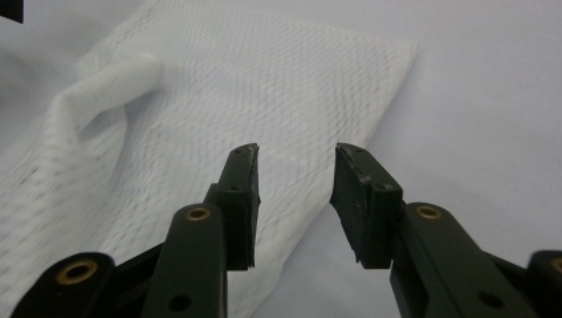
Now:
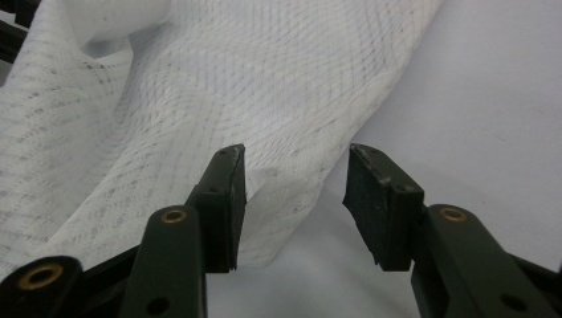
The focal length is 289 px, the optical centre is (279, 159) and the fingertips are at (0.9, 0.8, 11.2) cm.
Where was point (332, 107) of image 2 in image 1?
[310, 179]
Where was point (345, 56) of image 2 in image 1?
[314, 134]
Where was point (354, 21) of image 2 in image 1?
[324, 100]
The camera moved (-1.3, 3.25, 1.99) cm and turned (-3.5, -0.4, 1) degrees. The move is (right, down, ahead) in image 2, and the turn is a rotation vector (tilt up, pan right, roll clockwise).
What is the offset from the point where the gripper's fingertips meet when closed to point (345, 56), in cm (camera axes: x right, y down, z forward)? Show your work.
Match in image 1: (314, 134)
Lens distortion: small
Corrected for the turn = (314, 134) rotated by (3.5, 0.4, -1) degrees = (316, 115)
Shift in y = 115 - 56 = 59 px
Pixels from centre = 115 - 159 = -44 px
Depth = (focal length × move down - pixels from centre × move ahead) / shift = (289 × 3.25 - (-44) × 1.99) / 59 = (939.25 - (-87.56)) / 59 = 1026.81 / 59 = 17.4 cm
Right of the camera = (x - centre x) × depth / focal length = (345 - 279) × 17.4 / 289 = 4.0 cm
Down from the camera = (y - centre y) × depth / focal length = (56 - 159) × 17.4 / 289 = -6.2 cm
Offset = (right, down, depth) - fingertips = (4.0, -6.2, 17.4) - (0.9, 0.8, 11.2) = (3.1, -7.0, 6.2) cm
Is that point where the fingertips would close? no
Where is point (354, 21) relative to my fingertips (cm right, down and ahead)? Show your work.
Match in image 1: (324, 100)
Lens distortion: small
Corrected for the turn = (324, 100) rotated by (3.5, 0.4, -1) degrees = (326, 80)
Shift in y = 80 - 21 = 59 px
Pixels from centre = 80 - 159 = -79 px
Depth = (focal length × move down - pixels from centre × move ahead) / shift = (289 × 3.25 - (-79) × 1.99) / 59 = (939.25 - (-157.21)) / 59 = 1096.46 / 59 = 18.6 cm
Right of the camera = (x - centre x) × depth / focal length = (354 - 279) × 18.6 / 289 = 4.8 cm
Down from the camera = (y - centre y) × depth / focal length = (21 - 159) × 18.6 / 289 = -8.9 cm
Offset = (right, down, depth) - fingertips = (4.8, -8.9, 18.6) - (0.9, 0.8, 11.2) = (3.9, -9.7, 7.4) cm
Is that point where the fingertips would close? no
